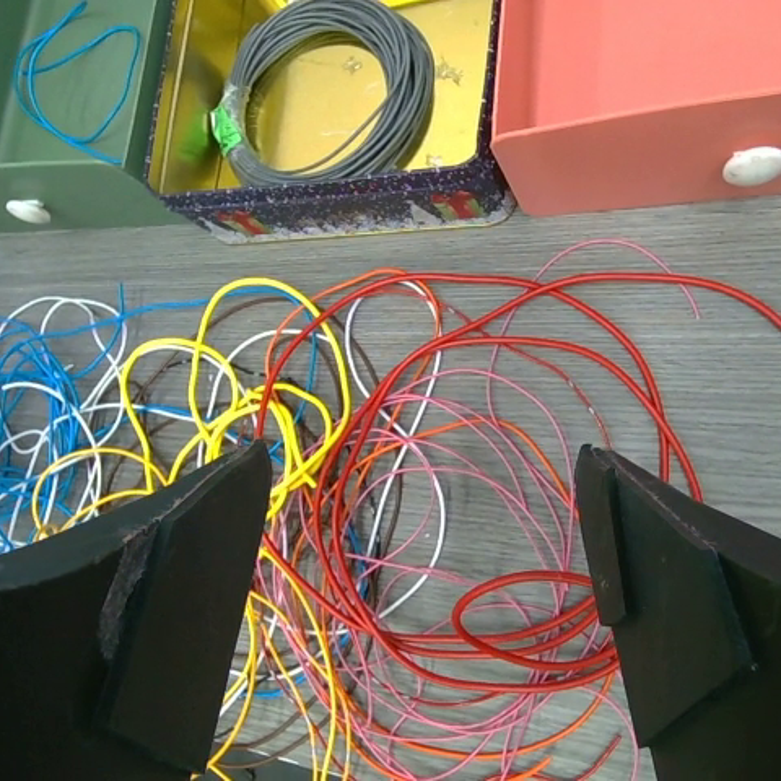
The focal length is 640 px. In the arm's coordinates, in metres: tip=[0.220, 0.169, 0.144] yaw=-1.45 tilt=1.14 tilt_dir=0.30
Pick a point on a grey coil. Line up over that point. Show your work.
Grey coil: pixel (397, 122)
Going straight down, the gripper lands at: (538, 500)
Gap right in the picture ≈ -0.058 m
Gap up in the picture ≈ 0.179 m
Picture right, in the arm's axes = (cos(yaw), sin(yaw)) = (cos(-1.45), sin(-1.45)) = (0.121, -0.993)
Picture up, in the arm's axes = (-sin(yaw), cos(yaw)) = (0.993, 0.121)
Move = gap right * picture right + gap up * picture up = -0.058 * (0.121, -0.993) + 0.179 * (0.993, 0.121) = (0.171, 0.079) m
New position = tip + move = (0.220, 0.169) + (0.171, 0.079) = (0.391, 0.248) m
Length of the move = sqrt(0.171^2 + 0.079^2) = 0.188 m
Lined up before the move (within 0.02 m)? 0.188 >= 0.02, so no
